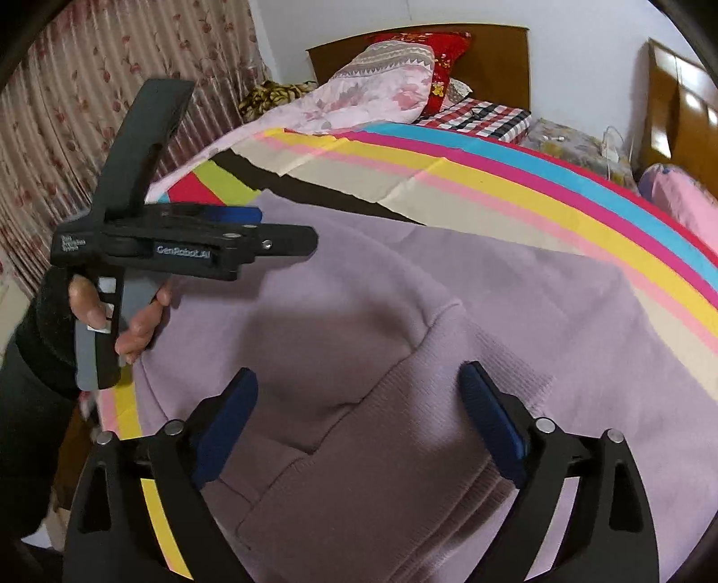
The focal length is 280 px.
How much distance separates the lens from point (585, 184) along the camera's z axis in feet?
0.753

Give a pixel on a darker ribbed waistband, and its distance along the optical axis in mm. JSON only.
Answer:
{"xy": [359, 471], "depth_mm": 92}

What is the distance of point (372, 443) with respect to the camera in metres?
0.097

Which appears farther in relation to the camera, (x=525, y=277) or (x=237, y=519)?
(x=525, y=277)

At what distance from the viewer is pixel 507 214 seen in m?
0.211

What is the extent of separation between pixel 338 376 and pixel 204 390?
0.280 feet

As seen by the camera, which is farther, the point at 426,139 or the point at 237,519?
the point at 426,139

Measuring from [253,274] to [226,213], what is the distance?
82 millimetres

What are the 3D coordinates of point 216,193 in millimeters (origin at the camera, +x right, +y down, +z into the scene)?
(-216, -156, 352)

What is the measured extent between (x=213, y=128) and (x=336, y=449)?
224.8 cm

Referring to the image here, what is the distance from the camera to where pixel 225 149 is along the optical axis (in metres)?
0.458

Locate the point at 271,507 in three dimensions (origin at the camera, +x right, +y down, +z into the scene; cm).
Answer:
(-3.8, 8.9, 8.8)

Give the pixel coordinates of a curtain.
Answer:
(90, 89)

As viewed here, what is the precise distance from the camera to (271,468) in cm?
10.1

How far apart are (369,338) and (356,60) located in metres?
1.502

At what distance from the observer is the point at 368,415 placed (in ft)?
0.340

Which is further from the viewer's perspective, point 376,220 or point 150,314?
point 376,220

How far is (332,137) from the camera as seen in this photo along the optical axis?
40.8cm

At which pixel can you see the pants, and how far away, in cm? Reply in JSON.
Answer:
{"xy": [493, 291], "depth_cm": 14.1}

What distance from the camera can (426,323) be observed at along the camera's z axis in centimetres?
11.7
